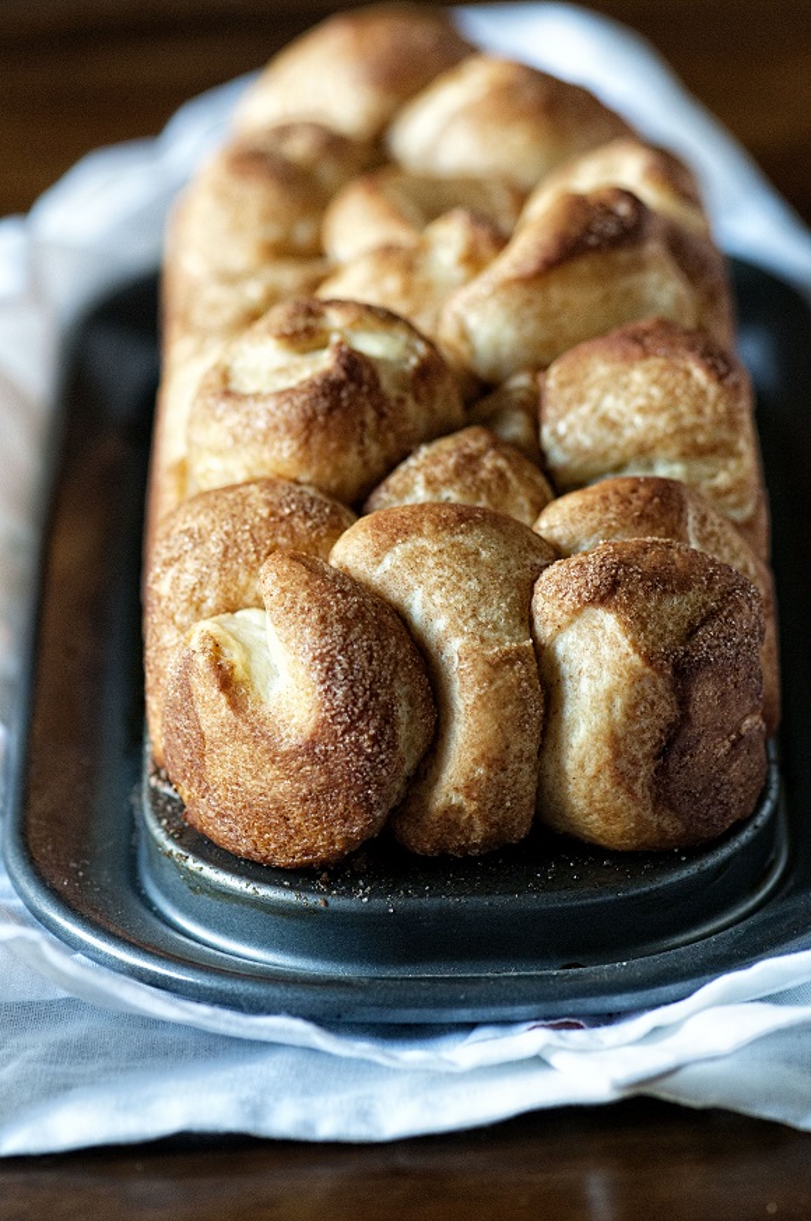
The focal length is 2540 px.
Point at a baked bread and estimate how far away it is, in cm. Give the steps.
Location: (452, 431)
Endpoints: (396, 4), (487, 851)
Span in pixels = √((487 - 396)² + (851 - 4)²) = 852 px
True span ≈ 17.5 cm
Depth = focal length · true span / span in pixels = 2540 · 17.5 / 852 = 52.2 cm
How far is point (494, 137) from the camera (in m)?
0.690
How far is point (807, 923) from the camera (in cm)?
48.1
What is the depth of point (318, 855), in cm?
48.0
